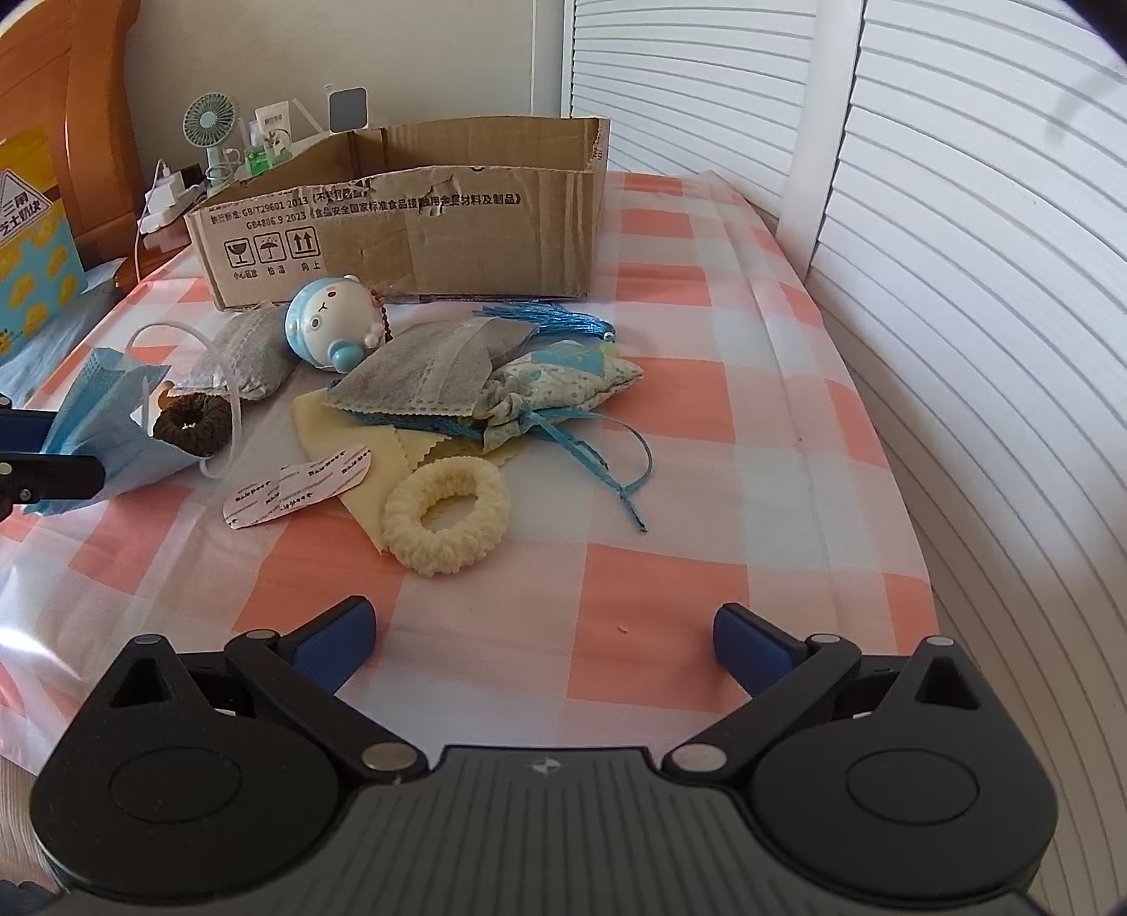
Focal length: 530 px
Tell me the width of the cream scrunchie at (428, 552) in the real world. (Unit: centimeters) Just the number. 4.3
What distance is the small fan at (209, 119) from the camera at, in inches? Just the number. 22.9
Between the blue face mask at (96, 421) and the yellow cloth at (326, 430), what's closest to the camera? blue face mask
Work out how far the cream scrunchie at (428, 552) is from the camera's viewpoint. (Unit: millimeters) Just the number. 160
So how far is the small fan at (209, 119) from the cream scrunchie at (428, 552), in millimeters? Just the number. 926
